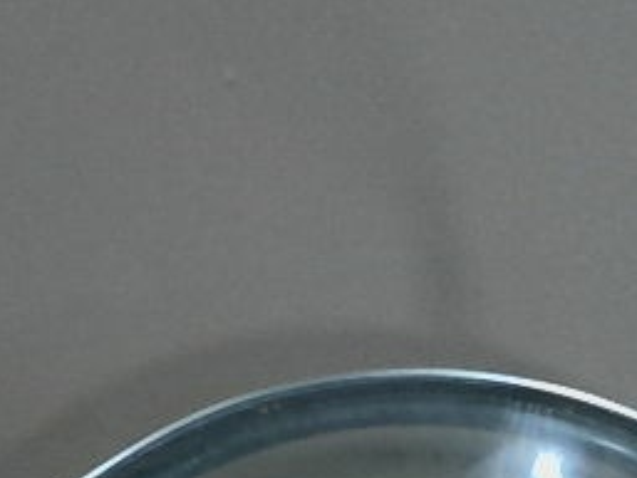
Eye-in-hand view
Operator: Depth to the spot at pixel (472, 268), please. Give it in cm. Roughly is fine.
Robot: Approximately 20 centimeters.
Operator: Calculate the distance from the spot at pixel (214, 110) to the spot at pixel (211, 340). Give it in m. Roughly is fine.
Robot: Approximately 0.04 meters.
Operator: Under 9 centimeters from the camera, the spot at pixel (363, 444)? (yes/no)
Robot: No.
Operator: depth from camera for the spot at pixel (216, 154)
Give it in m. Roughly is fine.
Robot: Approximately 0.20 meters.
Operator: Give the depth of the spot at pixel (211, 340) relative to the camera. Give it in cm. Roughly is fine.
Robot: Approximately 20 centimeters.
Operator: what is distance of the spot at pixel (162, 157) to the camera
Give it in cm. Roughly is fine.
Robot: Approximately 20 centimeters.
